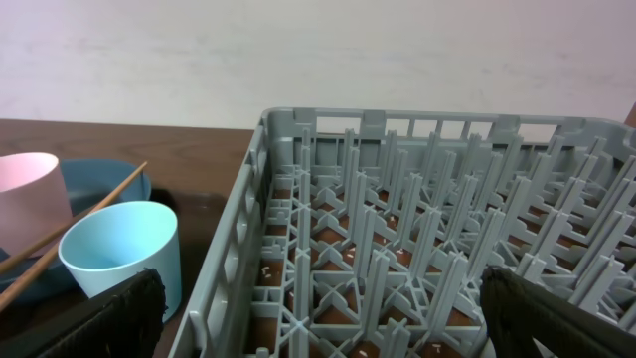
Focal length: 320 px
pixel [309, 113] distance from lens = 413 millimetres.
depth reading for the blue cup at [125, 253] = 265 millimetres.
range to pixel [629, 222] = 267 millimetres.
more remote of pixel [397, 178] and pixel [148, 260] = Pixel [397, 178].
